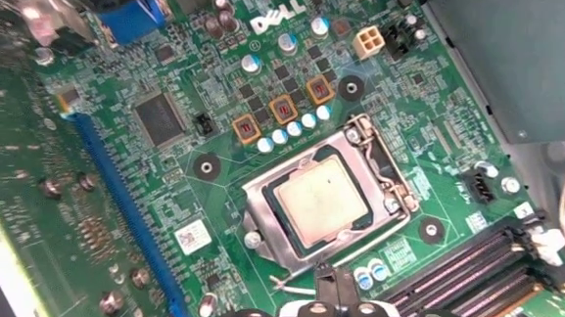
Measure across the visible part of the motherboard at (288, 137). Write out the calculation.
Physical size ≈ 18.2 cm
Endpoints: (17, 254), (456, 66)
Size in the image = √((456 − 17)² + (254 − 66)²) = 478 px
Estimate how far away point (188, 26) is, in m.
0.180
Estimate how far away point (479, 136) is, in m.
0.187
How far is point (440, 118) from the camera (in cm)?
18.6
